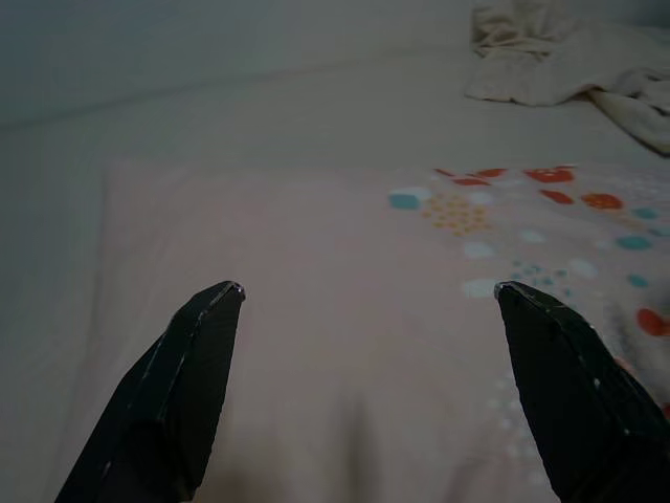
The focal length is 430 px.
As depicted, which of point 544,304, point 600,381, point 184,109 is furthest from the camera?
point 184,109

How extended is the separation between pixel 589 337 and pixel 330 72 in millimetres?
883

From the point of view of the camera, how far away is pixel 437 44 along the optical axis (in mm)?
924

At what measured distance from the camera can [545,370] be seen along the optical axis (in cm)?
8.7

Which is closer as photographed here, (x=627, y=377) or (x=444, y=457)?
(x=627, y=377)

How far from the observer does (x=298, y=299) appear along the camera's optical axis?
0.317 meters

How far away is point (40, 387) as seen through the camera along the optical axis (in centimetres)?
46.6

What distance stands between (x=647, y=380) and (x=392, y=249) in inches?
7.60

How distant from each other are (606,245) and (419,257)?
6.23 inches

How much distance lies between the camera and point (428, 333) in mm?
297

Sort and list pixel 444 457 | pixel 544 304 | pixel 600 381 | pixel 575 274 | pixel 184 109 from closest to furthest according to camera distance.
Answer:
1. pixel 600 381
2. pixel 544 304
3. pixel 444 457
4. pixel 575 274
5. pixel 184 109

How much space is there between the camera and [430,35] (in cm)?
90.5

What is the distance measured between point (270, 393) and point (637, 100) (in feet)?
2.809

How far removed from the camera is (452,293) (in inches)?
12.43

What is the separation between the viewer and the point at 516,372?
0.101m

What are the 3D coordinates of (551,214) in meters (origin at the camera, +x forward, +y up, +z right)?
(0.384, 0.036, 0.191)

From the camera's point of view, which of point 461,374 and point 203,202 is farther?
point 203,202

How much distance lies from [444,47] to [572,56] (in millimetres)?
253

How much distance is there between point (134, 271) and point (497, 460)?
29.6 centimetres

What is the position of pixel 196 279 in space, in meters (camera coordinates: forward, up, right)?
(0.333, -0.019, -0.109)

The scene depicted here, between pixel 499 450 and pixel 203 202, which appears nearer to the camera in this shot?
pixel 499 450

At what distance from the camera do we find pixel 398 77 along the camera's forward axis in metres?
0.858

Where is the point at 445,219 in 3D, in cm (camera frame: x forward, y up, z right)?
(37.0, 3.0, 9.3)
